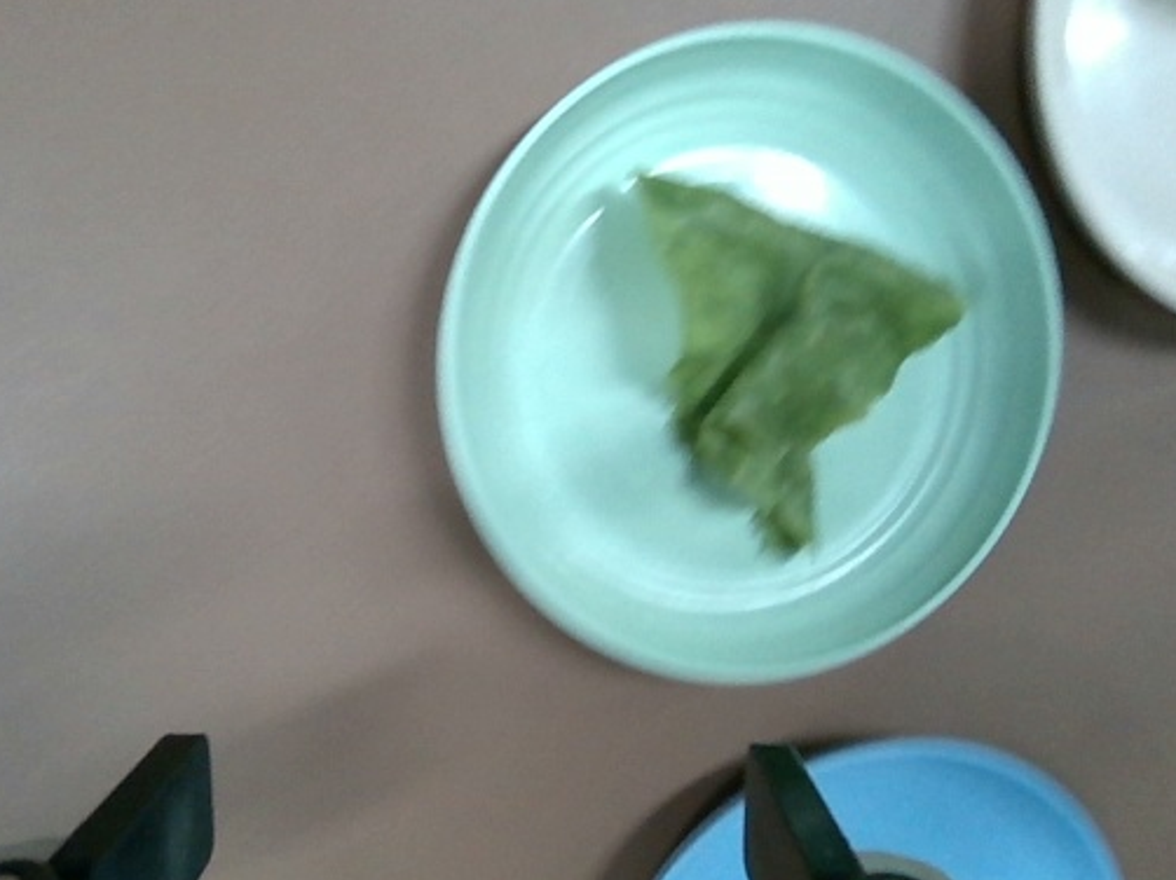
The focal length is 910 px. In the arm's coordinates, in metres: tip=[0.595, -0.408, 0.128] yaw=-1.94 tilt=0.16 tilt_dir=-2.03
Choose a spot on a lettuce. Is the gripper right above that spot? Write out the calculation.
Lettuce: pixel (788, 352)
Going straight down, the gripper lands at: (441, 598)
Gap right in the image ≈ 0.104 m
Gap up in the image ≈ 0.077 m
Image right, in the arm's axes = (cos(yaw), sin(yaw)) = (cos(-1.94), sin(-1.94)) = (-0.361, -0.933)
Image up, in the arm's axes = (-sin(yaw), cos(yaw)) = (0.933, -0.361)
Move = gap right · image right + gap up · image up = 0.104 · (-0.361, -0.933) + 0.077 · (0.933, -0.361) = (0.034, -0.125) m
Target = tip + move = (0.595, -0.408) + (0.034, -0.125) = (0.629, -0.533) m
Distance to move = √(0.034² + (-0.125)²) = 0.130 m
Lined up (within 0.02 m)? 0.130 ≥ 0.02, so no
